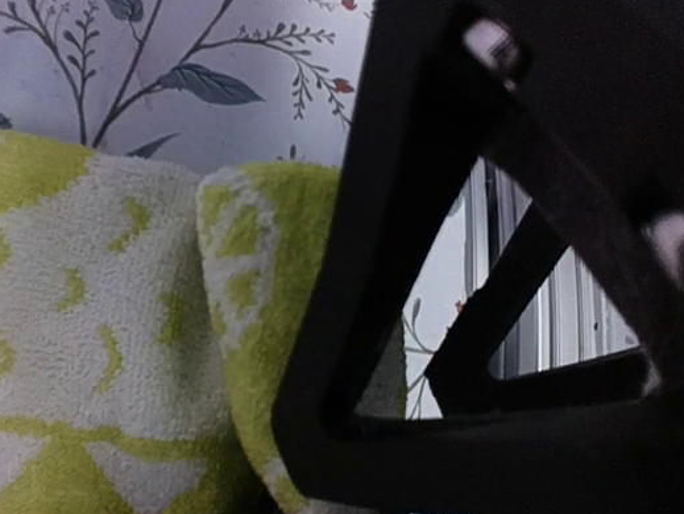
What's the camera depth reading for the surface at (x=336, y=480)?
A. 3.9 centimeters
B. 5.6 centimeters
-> B.
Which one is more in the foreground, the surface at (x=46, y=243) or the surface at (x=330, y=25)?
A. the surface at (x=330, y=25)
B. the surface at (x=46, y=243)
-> B.
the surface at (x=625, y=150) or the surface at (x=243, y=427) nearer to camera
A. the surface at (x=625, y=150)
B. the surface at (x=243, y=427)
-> A.
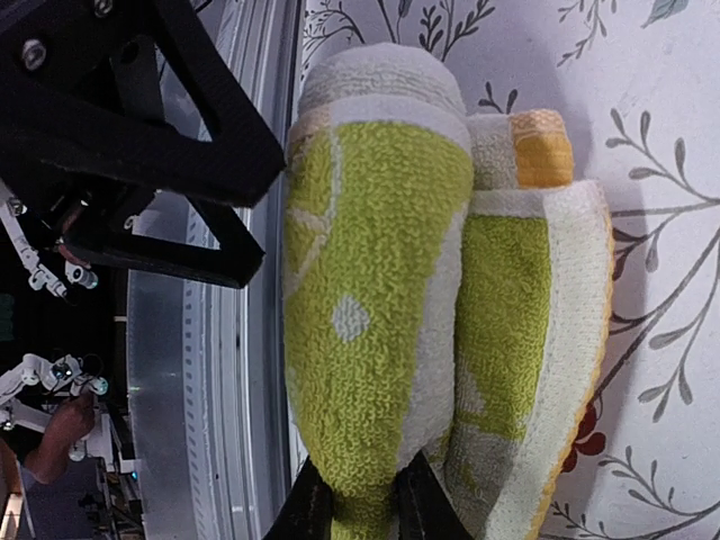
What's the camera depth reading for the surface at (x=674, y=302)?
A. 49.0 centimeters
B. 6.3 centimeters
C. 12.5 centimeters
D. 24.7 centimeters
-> B.
